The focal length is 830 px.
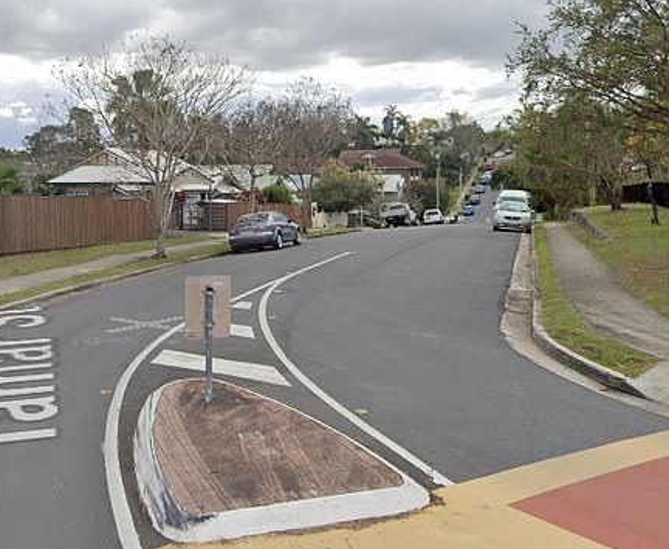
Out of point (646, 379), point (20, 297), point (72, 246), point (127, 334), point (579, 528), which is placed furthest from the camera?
point (72, 246)

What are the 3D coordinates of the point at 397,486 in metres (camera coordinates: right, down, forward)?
(0.43, 1.46, 5.66)

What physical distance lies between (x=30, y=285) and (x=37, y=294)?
1.82 m

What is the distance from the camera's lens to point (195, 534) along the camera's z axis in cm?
495

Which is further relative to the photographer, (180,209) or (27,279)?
(180,209)

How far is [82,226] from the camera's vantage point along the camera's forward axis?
30542 mm

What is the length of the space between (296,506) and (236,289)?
12823 mm

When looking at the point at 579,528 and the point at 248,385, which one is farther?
the point at 248,385

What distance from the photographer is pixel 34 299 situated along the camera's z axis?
16751 millimetres

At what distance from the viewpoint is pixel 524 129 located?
46.6m

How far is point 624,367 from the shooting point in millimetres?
9712

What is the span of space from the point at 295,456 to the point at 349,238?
98.4ft

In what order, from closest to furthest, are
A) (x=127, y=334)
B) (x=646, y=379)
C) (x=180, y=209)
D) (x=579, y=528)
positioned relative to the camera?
(x=579, y=528) < (x=646, y=379) < (x=127, y=334) < (x=180, y=209)

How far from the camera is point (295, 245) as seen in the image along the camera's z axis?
32.0 meters

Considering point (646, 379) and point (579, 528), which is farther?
point (646, 379)

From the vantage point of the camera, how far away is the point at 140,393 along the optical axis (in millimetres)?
8769

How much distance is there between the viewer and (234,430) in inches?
270

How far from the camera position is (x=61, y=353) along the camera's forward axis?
11179 mm

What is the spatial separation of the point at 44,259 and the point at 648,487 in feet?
73.6

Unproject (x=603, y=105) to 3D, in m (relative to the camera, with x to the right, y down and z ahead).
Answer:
(5.98, -3.75, 18.67)

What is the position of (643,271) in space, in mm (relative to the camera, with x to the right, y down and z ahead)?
(7196, -67, 19374)

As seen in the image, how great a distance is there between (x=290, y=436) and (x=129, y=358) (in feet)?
15.3

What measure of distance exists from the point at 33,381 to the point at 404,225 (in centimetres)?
5079
